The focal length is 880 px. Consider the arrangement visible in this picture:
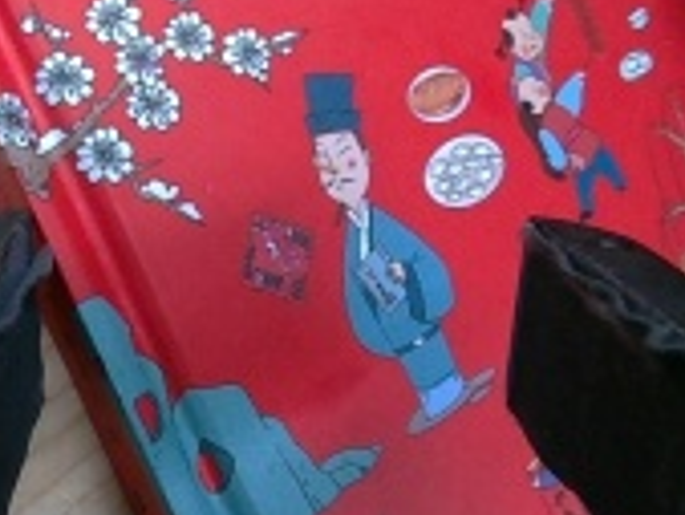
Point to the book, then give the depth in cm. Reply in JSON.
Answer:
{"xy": [387, 87], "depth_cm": 12.8}

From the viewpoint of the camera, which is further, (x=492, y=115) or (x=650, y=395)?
(x=492, y=115)

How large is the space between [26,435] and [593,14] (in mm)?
128

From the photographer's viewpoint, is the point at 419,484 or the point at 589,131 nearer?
the point at 419,484

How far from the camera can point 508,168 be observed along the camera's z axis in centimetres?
14.1

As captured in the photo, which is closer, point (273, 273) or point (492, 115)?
point (273, 273)

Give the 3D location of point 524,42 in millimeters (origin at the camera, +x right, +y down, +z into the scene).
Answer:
(30, -36, 154)

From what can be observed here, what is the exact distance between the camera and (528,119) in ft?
0.493

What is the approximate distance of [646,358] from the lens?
7.4cm

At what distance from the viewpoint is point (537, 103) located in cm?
15.3

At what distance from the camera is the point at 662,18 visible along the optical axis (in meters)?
0.178

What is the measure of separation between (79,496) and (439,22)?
0.287 feet

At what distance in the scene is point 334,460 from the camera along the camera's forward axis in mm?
108

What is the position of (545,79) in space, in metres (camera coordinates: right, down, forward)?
(0.033, -0.030, 0.156)

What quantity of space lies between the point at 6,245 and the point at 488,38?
3.67 inches

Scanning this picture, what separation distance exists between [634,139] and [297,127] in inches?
3.01

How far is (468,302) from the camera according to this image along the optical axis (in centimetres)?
12.9

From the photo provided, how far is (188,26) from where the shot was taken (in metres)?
0.107
